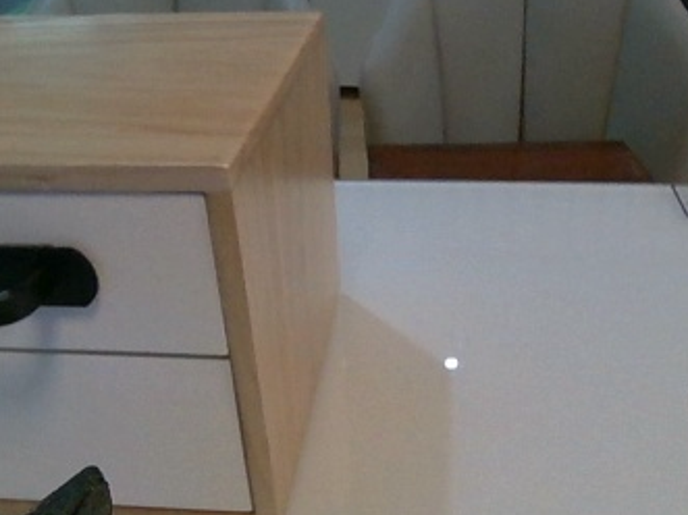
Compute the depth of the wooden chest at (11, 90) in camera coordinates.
It's 44.1 cm away.

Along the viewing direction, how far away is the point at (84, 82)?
Approximately 44.6 cm.

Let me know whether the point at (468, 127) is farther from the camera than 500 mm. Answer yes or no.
Yes.

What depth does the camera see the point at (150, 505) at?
The point at (150, 505) sits about 43.6 cm away.

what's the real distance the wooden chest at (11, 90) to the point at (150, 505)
About 22.8 cm, straight-line.

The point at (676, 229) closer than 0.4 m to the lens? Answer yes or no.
No.

